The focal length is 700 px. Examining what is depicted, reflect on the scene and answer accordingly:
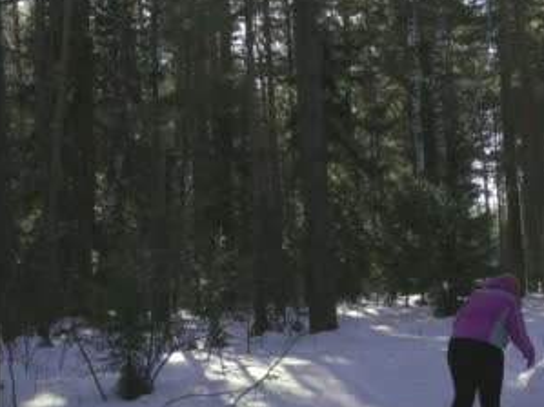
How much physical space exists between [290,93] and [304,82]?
35.8 ft

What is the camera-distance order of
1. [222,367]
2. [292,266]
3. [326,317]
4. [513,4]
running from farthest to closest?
[513,4] → [292,266] → [326,317] → [222,367]

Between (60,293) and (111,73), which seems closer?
(60,293)

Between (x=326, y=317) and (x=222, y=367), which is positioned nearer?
(x=222, y=367)

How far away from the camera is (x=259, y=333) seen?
12836 millimetres

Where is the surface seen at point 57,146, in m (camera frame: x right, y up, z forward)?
(-2.74, 0.72, 9.37)

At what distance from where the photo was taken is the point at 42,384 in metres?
7.72

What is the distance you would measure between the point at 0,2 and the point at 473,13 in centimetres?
1438

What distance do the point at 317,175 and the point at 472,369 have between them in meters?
7.57

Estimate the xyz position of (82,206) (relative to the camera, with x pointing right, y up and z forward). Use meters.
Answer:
(-4.29, -0.08, 16.55)

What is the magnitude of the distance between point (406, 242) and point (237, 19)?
6027 millimetres

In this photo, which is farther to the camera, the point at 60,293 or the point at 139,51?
the point at 139,51

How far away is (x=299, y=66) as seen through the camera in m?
13.0

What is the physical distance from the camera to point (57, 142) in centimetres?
950

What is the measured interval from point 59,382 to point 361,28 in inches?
636

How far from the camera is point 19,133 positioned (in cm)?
1763

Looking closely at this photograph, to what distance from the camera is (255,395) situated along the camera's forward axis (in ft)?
23.4

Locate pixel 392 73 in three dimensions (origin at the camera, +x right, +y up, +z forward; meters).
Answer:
(3.33, 3.58, 19.29)

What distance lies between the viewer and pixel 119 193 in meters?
19.7

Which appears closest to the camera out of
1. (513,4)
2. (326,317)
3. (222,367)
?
(222,367)

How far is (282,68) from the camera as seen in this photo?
71.4ft

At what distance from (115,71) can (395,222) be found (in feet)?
25.7

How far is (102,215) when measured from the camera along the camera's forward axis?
2072cm
